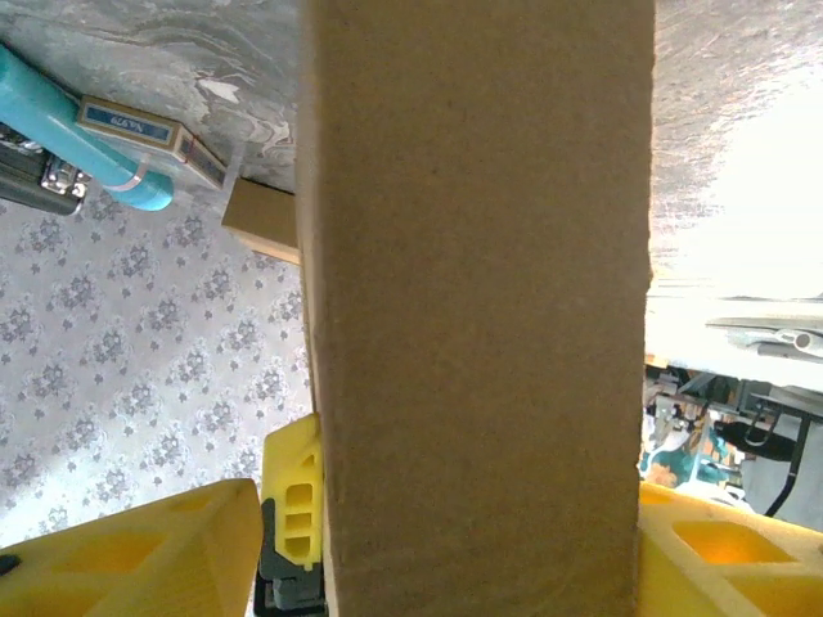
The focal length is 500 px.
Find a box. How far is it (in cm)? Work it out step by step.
Position in the image: (138, 134)
Edges: (79, 110), (225, 169)
Size in the image = √((225 - 79)² + (169 - 110)²) = 157 px
Actual size ≈ 9.7 cm
Distance from the camera = focal length · actual size / size in the image = 500 · 9.7 / 157 = 30.9 cm
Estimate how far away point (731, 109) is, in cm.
13.4
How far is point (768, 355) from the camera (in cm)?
36.0
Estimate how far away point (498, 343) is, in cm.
6.2
